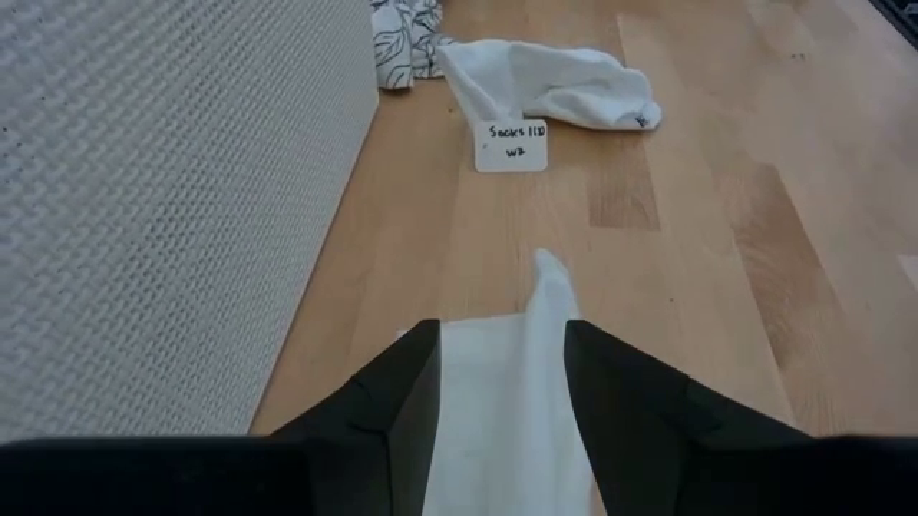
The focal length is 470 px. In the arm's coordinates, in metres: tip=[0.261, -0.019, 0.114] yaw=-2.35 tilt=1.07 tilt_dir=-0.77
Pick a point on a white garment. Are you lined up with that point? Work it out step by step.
White garment: at (511, 470)
Where the gripper would land if it went straight down: (491, 474)
Gap right in the picture ≈ 0.008 m
Gap up in the picture ≈ 0.003 m
Picture right, in the arm's axes = (cos(yaw), sin(yaw)) = (cos(-2.35), sin(-2.35)) = (-0.703, -0.711)
Picture up, in the arm's axes = (-sin(yaw), cos(yaw)) = (0.711, -0.703)
Move = gap right × picture right + gap up × picture up = 0.008 × (-0.703, -0.711) + 0.003 × (0.711, -0.703) = (-0.003, -0.008) m
Goal = tip + move = (0.261, -0.019) + (-0.003, -0.008) = (0.258, -0.027) m
Length of the move = √((-0.003)² + (-0.008)²) = 0.009 m
Lined up (within 0.02 m)? 0.009 < 0.02, so yes
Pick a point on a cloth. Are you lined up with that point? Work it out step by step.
Cloth: at (514, 79)
Where the gripper would land if it went straight down: (491, 474)
Gap right in the picture ≈ 0.024 m
Gap up in the picture ≈ 0.250 m
Picture right, in the arm's axes = (cos(yaw), sin(yaw)) = (cos(-2.35), sin(-2.35)) = (-0.703, -0.711)
Picture up, in the arm's axes = (-sin(yaw), cos(yaw)) = (0.711, -0.703)
Move = gap right × picture right + gap up × picture up = 0.024 × (-0.703, -0.711) + 0.250 × (0.711, -0.703) = (0.161, -0.193) m
Goal = tip + move = (0.261, -0.019) + (0.161, -0.193) = (0.422, -0.212) m
Length of the move = √(0.161² + (-0.193)²) = 0.251 m
Lined up (within 0.02 m)? 0.251 ≥ 0.02, so no
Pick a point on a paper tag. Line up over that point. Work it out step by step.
Paper tag: at (511, 142)
Where the gripper would land if it went straight down: (491, 474)
Gap right in the picture ≈ 0.020 m
Gap up in the picture ≈ 0.210 m
Picture right, in the arm's axes = (cos(yaw), sin(yaw)) = (cos(-2.35), sin(-2.35)) = (-0.703, -0.711)
Picture up, in the arm's axes = (-sin(yaw), cos(yaw)) = (0.711, -0.703)
Move = gap right × picture right + gap up × picture up = 0.020 × (-0.703, -0.711) + 0.210 × (0.711, -0.703) = (0.135, -0.162) m
Goal = tip + move = (0.261, -0.019) + (0.135, -0.162) = (0.396, -0.181) m
Length of the move = √(0.135² + (-0.162)²) = 0.211 m
Lined up already (within 0.02 m)? 0.211 ≥ 0.02, so no
